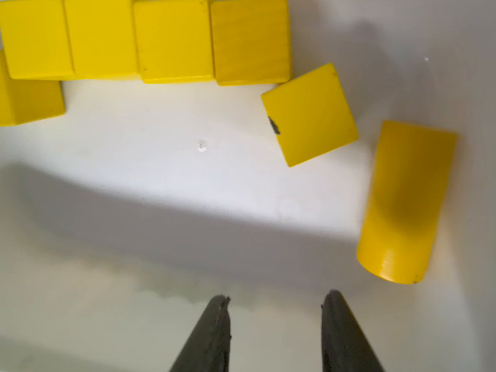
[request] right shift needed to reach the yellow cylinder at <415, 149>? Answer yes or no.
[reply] Yes.
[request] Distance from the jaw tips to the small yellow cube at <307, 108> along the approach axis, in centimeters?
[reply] The small yellow cube at <307, 108> is 5.2 centimeters ahead.
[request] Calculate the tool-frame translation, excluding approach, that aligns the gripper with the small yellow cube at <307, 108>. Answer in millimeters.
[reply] To center the small yellow cube at <307, 108> on the tool axis, the gripper moves 13 millimeters to the right and 47 millimeters up.
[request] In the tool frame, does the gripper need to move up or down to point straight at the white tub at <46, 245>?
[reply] For pointing at the white tub at <46, 245>, the required vertical shift in the gripper frame is down.
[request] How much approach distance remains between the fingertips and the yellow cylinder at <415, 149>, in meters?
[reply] Approximately 0.047 meters.
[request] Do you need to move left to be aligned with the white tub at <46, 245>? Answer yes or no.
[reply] Yes.
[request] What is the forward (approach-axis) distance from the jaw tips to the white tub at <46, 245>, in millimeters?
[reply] That'd be 64 millimeters.
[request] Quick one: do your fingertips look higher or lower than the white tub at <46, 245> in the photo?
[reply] In the photo, the fingertips appear lower than the white tub at <46, 245>.
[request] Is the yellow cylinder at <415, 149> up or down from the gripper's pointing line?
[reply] For pointing at the yellow cylinder at <415, 149>, the required vertical shift in the gripper's own frame is up.
